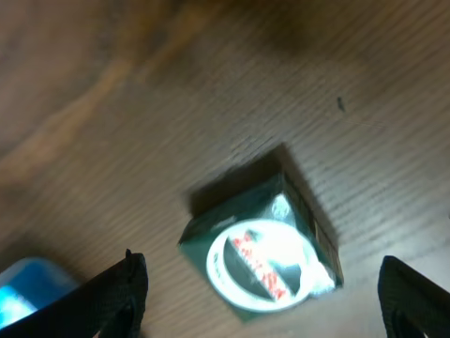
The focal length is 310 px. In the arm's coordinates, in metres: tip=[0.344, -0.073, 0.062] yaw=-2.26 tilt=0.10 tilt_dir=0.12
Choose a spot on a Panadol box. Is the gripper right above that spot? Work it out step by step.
Panadol box: pixel (256, 243)
Going straight down, the gripper lands at: (270, 207)
Error right in the picture ≈ -0.006 m
Error up in the picture ≈ -0.019 m
Picture right, in the arm's axes = (cos(yaw), sin(yaw)) = (cos(-2.26), sin(-2.26)) = (-0.636, -0.772)
Picture up, in the arm's axes = (-sin(yaw), cos(yaw)) = (0.772, -0.636)
Move = error right × picture right + error up × picture up = -0.006 × (-0.636, -0.772) + (-0.019) × (0.772, -0.636) = (-0.011, 0.017) m
New position = tip + move = (0.344, -0.073) + (-0.011, 0.017) = (0.333, -0.056) m
Distance to move = √((-0.011)² + 0.017²) = 0.02025 m
Lined up (within 0.02 m)? 0.02025 ≥ 0.02, so no
